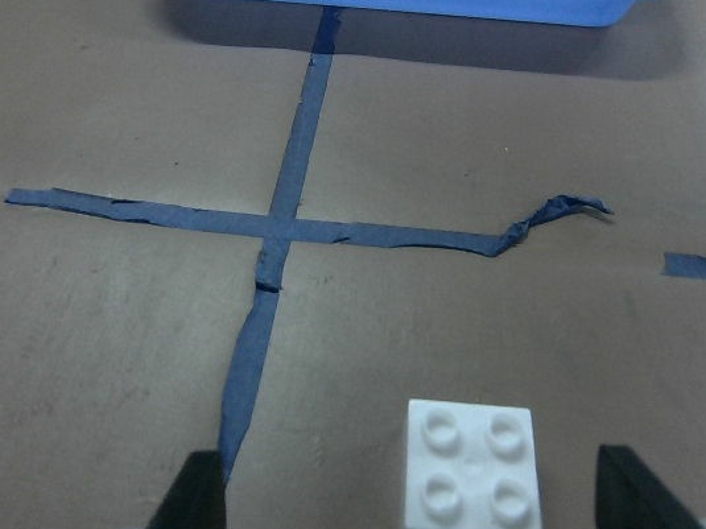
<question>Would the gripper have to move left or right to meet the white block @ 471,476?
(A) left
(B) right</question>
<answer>B</answer>
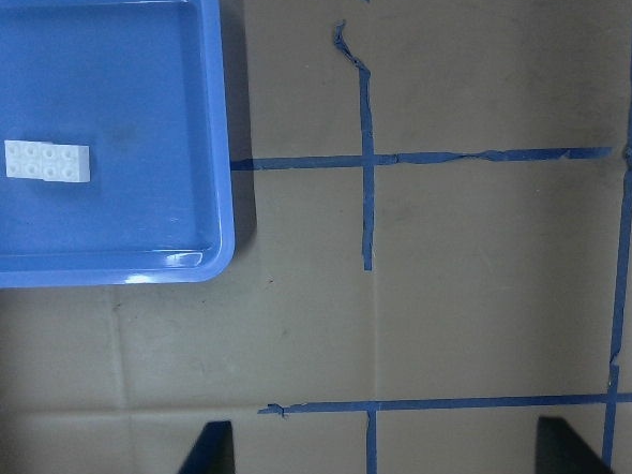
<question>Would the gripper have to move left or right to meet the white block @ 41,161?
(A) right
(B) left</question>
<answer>B</answer>
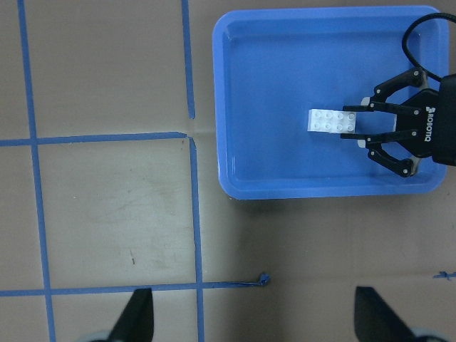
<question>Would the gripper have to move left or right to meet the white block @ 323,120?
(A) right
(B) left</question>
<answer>A</answer>
